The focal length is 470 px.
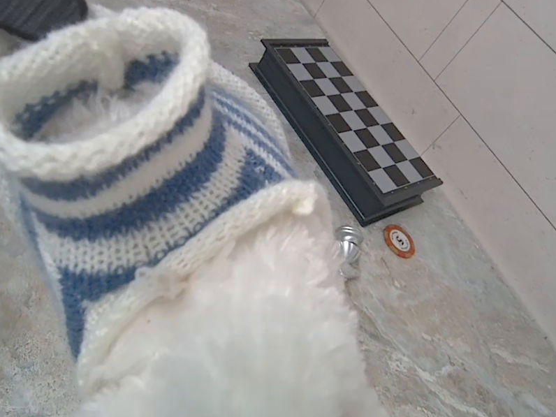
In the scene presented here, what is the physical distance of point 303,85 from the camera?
56.4 cm

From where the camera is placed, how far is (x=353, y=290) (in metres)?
0.468

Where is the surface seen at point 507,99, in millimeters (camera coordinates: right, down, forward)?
(280, -126, 598)

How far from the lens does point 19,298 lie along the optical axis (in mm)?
316

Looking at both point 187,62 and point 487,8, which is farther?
point 487,8

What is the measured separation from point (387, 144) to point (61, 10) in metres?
0.494

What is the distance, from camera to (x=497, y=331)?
21.12 inches

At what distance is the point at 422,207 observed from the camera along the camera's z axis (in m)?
0.604

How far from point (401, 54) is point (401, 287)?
0.353 metres

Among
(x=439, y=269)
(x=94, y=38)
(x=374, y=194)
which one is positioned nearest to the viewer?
(x=94, y=38)

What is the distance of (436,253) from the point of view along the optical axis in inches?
22.24

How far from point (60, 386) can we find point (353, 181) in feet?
1.137

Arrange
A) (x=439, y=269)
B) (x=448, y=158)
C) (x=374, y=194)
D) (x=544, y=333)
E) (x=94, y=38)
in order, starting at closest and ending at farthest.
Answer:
(x=94, y=38) < (x=374, y=194) < (x=439, y=269) < (x=544, y=333) < (x=448, y=158)

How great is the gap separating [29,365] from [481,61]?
0.590 m

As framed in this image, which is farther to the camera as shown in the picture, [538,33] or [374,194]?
[538,33]

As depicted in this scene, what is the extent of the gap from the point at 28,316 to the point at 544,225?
55.6 centimetres

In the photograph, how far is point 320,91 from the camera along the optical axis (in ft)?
1.888

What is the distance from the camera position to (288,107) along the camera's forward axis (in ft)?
1.890

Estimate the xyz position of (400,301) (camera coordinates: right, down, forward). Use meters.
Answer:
(0.121, 0.087, 0.492)

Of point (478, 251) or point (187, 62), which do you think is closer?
point (187, 62)

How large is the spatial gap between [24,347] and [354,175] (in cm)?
35.5

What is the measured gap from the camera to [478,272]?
1.904ft

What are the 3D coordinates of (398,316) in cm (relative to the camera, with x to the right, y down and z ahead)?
(11.5, 9.9, 47.9)
